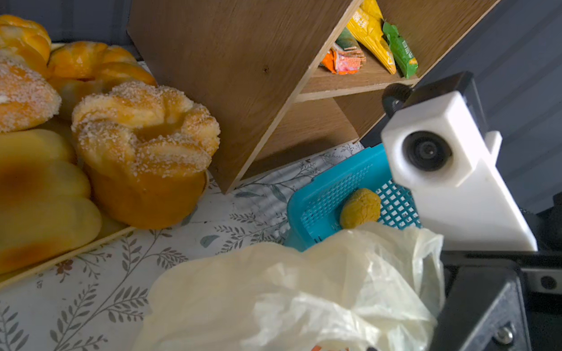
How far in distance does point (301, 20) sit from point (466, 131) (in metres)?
0.180

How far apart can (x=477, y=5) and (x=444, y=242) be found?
0.408 meters

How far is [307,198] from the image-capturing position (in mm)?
321

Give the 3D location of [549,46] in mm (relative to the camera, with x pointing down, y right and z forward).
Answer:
(-188, 418, 426)

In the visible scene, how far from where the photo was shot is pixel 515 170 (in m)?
0.503

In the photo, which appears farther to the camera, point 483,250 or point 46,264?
point 46,264

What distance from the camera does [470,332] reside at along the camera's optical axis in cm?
9.8

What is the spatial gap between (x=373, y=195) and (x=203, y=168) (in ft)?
0.907

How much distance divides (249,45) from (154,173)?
0.139 m

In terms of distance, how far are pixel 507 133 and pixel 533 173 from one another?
84mm

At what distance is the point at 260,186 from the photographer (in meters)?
0.438

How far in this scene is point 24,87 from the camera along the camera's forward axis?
0.906 feet

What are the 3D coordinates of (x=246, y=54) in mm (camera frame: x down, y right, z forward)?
(-108, -30, 305)

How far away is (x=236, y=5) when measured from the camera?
0.299m

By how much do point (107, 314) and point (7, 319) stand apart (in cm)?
6.3

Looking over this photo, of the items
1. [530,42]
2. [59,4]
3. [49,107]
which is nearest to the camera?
[49,107]

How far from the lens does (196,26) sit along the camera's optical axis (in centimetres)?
35.0

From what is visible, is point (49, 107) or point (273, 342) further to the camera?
point (49, 107)

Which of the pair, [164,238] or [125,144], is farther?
[164,238]

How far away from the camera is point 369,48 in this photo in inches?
15.76

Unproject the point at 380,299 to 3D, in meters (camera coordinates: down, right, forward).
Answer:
(0.043, 0.037, 0.105)

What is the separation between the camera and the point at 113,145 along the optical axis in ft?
0.867

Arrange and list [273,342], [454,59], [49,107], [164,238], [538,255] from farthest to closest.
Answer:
1. [454,59]
2. [164,238]
3. [49,107]
4. [538,255]
5. [273,342]
